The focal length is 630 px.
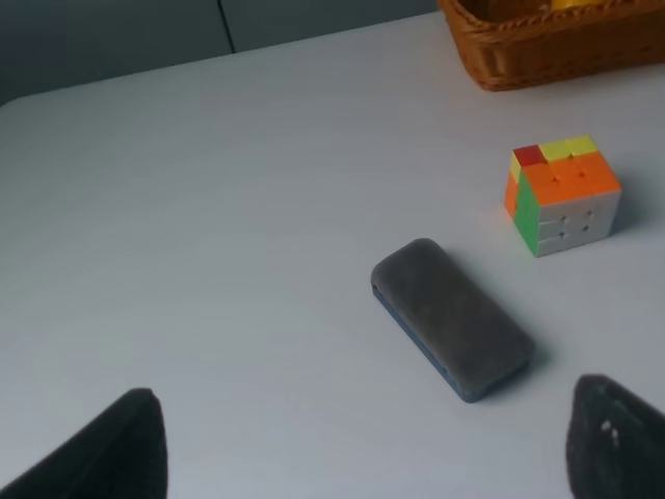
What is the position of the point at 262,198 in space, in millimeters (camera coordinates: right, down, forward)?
(-63, -46, 523)

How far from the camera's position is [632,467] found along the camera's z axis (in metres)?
0.098

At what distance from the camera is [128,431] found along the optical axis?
10.4 cm

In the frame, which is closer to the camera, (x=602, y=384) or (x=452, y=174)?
(x=602, y=384)

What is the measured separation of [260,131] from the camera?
573 millimetres

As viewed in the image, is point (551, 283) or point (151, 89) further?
point (151, 89)

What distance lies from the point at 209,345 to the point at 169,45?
0.371 meters

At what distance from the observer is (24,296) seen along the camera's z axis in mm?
486

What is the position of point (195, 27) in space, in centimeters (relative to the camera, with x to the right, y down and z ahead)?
(-14.7, -23.2, 65.4)

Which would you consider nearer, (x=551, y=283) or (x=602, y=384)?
(x=602, y=384)

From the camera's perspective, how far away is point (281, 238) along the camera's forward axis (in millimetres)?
495

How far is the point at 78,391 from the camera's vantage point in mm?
431

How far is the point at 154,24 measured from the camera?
25.47 inches

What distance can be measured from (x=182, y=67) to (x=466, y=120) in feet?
0.963

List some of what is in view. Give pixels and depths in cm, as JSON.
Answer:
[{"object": "grey eraser", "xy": [452, 317], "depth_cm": 40.5}]

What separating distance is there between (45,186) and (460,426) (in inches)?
16.09

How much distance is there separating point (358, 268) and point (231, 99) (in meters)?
0.240

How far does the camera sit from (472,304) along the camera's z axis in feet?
1.346
